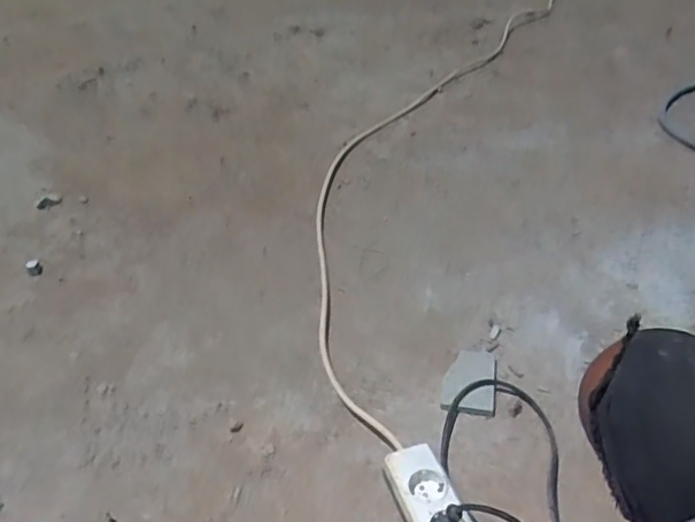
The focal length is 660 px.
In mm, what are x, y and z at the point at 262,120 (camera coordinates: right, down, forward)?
(-206, -343, 1609)

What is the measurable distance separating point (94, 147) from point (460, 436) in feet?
3.486

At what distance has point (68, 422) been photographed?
83.8 centimetres

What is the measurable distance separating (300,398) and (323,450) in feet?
0.288

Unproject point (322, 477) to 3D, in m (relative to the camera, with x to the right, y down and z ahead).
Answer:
(-0.029, 0.253, 0.768)

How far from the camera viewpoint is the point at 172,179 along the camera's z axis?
1.335 metres

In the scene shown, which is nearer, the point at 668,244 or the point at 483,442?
the point at 483,442

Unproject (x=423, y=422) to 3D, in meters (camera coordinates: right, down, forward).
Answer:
(0.095, 0.202, 0.817)

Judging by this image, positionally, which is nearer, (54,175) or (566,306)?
(566,306)

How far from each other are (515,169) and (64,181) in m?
0.904

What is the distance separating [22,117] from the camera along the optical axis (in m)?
1.585

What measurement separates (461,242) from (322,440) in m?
0.463

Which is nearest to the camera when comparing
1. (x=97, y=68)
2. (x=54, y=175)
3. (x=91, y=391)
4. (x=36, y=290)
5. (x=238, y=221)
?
(x=91, y=391)

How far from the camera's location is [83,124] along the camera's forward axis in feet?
5.113

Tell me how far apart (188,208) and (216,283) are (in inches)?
9.13

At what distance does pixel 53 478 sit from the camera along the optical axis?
0.778 meters

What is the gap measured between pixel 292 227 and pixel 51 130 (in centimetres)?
70.2

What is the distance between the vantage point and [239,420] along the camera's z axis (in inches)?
32.52

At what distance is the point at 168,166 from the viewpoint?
138.1 cm

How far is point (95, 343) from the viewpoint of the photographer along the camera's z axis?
958mm

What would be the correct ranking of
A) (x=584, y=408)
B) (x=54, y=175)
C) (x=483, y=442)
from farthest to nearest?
1. (x=54, y=175)
2. (x=483, y=442)
3. (x=584, y=408)

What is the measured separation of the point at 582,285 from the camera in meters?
1.001

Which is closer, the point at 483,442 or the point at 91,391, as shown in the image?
the point at 483,442
